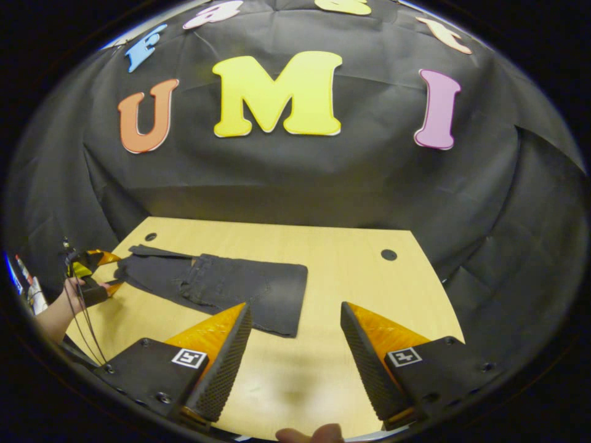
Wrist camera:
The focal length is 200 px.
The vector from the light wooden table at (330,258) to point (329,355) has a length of 307 mm.
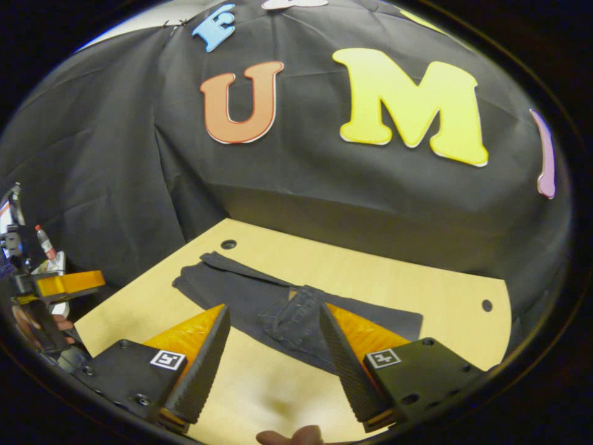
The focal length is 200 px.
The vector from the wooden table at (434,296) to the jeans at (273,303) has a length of 416 mm.
